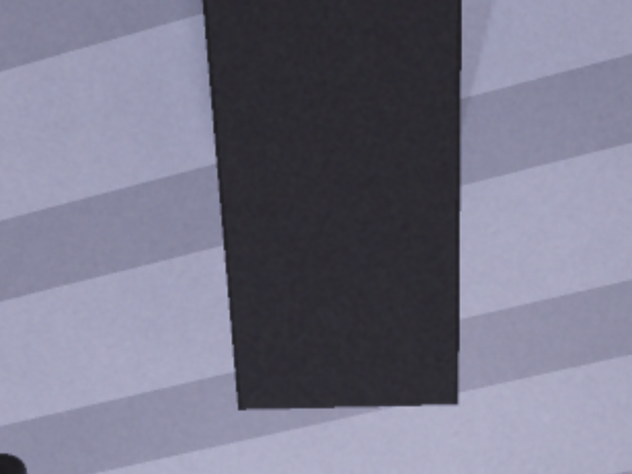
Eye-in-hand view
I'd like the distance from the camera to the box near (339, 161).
19.0 centimetres

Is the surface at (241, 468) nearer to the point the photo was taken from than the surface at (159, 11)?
nope

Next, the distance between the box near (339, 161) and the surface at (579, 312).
11.3 centimetres

